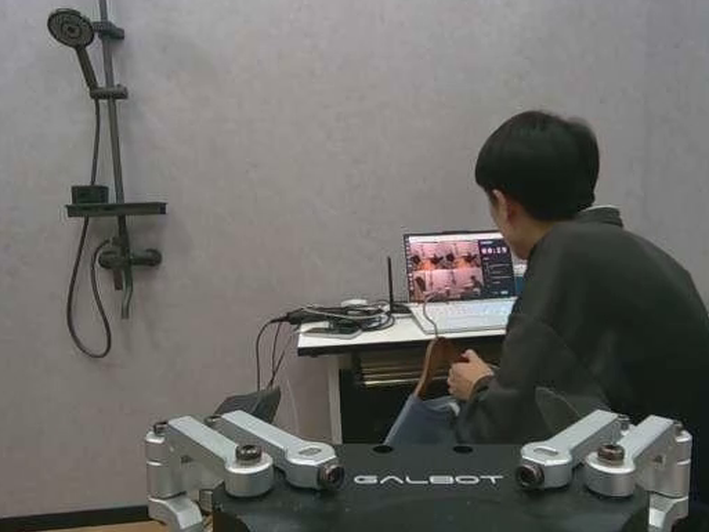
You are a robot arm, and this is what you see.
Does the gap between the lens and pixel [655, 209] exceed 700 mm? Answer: yep
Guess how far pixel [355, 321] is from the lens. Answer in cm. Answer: Estimated at 134.4 cm.
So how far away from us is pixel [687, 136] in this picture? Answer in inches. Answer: I'd estimate 56.4 in.
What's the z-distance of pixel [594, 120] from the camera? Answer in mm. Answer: About 1604 mm from the camera.
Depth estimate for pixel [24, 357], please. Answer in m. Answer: Maybe 1.594 m.
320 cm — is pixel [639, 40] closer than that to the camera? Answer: yep
